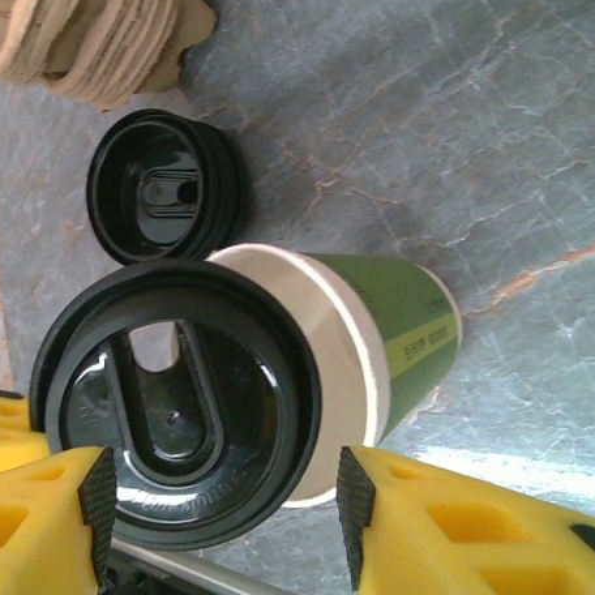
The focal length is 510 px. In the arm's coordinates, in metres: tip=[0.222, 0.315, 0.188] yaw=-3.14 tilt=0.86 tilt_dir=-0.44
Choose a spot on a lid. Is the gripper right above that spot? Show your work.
Lid: at (174, 419)
Spot straight below the gripper: (522, 326)
Error right in the picture ~ -0.048 m
Error up in the picture ~ -0.012 m
Picture right, in the arm's axes = (cos(yaw), sin(yaw)) = (cos(-3.14), sin(-3.14)) = (-1.000, -0.002)
Picture up, in the arm's axes = (-sin(yaw), cos(yaw)) = (0.002, -1.000)
Move = error right * picture right + error up * picture up = -0.048 * (-1.000, -0.002) + (-0.012) * (0.002, -1.000) = (0.048, 0.012) m
Target = tip + move = (0.222, 0.315) + (0.048, 0.012) = (0.270, 0.327) m
Length of the move = sqrt(0.048**2 + 0.012**2) = 0.049 m
Lined up (within 0.02 m)? 0.049 >= 0.02, so no
